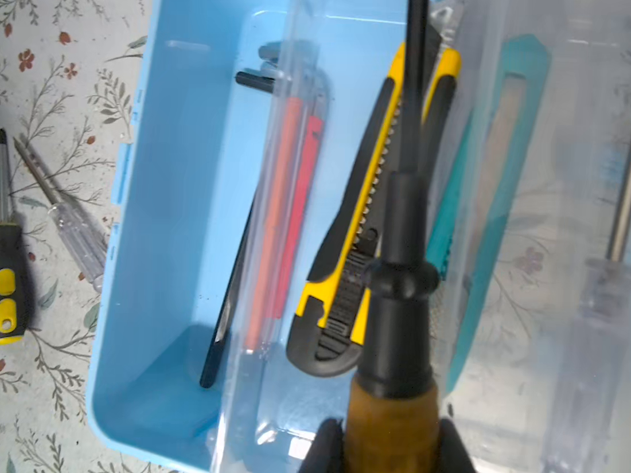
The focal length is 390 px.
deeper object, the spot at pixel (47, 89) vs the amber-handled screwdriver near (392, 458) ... the spot at pixel (47, 89)
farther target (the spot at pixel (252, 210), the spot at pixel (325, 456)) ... the spot at pixel (252, 210)
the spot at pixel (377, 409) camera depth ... 3.0 inches
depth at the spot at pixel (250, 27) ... 11.1 inches
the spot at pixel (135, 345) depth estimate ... 10.0 inches
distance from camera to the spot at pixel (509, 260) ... 8.7 inches
